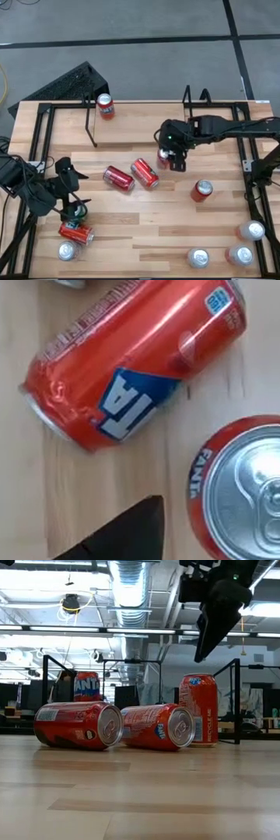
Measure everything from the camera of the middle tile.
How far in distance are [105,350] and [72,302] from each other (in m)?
0.087

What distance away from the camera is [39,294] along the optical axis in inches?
10.86

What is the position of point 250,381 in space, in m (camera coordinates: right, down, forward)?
(0.073, -0.026, 0.254)

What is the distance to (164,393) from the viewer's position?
0.214m

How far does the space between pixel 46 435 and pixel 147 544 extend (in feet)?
0.618

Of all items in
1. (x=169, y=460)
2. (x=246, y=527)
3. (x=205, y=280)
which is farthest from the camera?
(x=169, y=460)

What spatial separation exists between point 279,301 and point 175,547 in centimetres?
17.8

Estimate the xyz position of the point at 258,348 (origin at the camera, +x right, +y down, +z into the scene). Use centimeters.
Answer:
(7.9, -4.8, 25.7)

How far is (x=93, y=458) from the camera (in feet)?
0.850

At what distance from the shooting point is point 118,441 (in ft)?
0.718

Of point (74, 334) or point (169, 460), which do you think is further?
point (169, 460)

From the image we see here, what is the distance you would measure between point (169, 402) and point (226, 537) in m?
0.137

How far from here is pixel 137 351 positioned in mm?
200

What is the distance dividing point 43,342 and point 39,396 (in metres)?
0.074

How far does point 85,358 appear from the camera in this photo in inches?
7.97

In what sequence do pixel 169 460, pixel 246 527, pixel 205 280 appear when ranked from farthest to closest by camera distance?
1. pixel 169 460
2. pixel 205 280
3. pixel 246 527

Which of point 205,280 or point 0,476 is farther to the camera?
point 0,476

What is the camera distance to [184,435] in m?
0.255

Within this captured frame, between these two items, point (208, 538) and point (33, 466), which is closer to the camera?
point (208, 538)

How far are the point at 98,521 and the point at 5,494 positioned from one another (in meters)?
0.058

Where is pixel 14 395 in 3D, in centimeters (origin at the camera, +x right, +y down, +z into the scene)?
(-7.5, -1.5, 26.9)

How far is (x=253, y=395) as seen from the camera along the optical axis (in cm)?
25.3

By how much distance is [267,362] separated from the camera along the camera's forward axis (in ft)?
0.837
